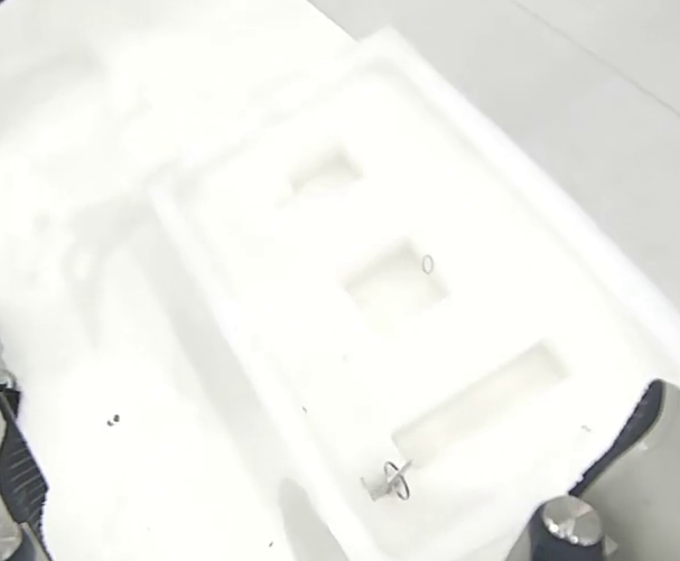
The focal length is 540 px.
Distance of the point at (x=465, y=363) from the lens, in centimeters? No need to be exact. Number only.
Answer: 29
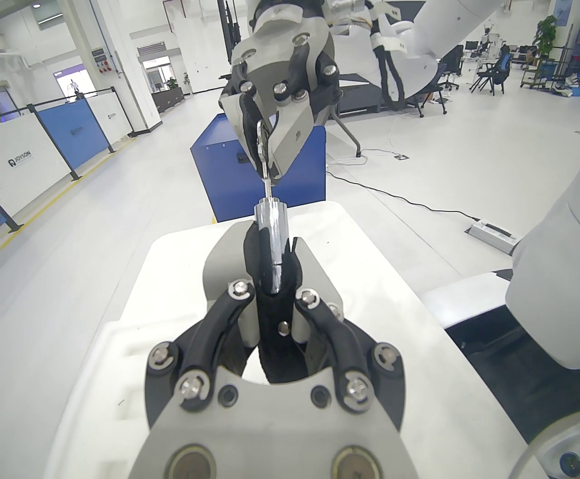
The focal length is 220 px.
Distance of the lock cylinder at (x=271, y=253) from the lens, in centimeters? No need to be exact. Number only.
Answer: 12
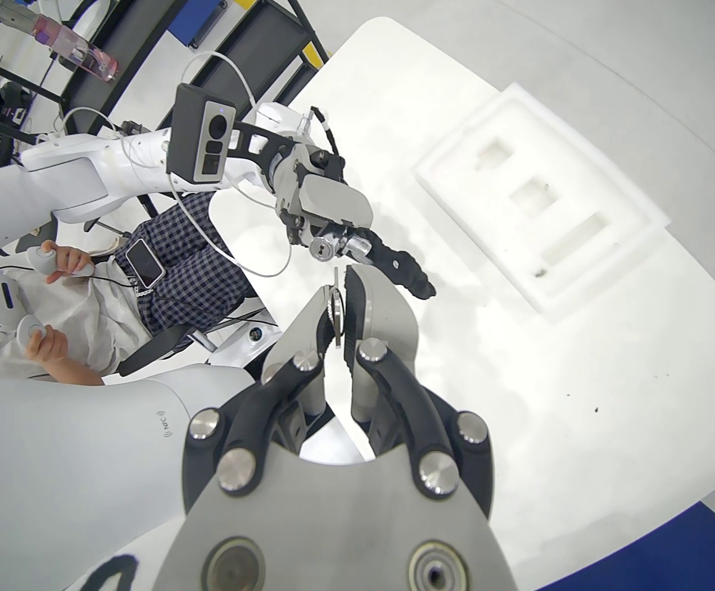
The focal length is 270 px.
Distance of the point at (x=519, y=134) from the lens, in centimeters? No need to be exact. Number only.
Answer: 41
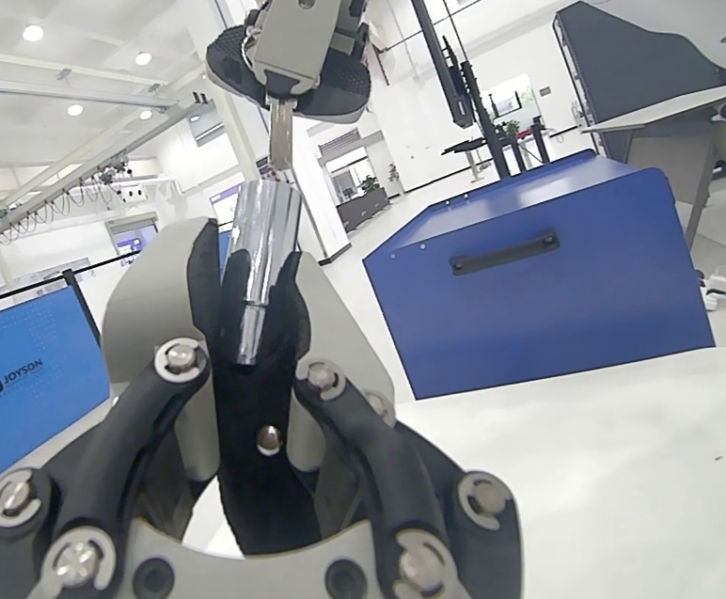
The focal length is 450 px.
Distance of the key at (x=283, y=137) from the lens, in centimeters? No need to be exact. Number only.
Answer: 14
